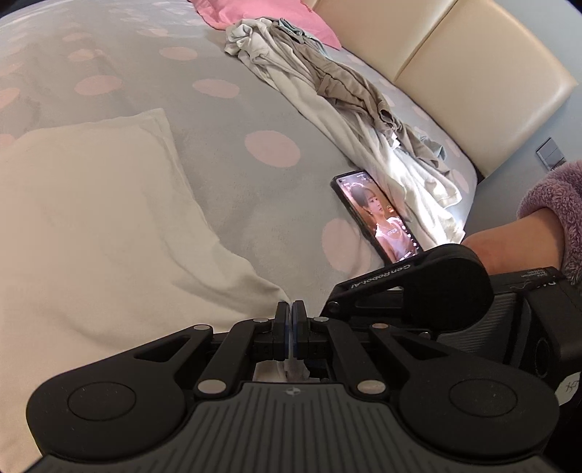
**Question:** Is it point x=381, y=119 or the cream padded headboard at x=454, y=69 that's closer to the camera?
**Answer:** point x=381, y=119

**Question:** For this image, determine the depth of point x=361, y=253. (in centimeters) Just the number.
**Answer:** 26.9

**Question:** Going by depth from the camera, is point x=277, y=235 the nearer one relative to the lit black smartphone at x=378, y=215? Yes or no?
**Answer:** Yes.

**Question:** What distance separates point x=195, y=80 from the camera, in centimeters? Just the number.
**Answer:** 31.3

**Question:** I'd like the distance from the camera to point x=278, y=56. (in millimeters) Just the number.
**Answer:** 361

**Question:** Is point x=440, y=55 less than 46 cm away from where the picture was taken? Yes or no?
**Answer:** No.

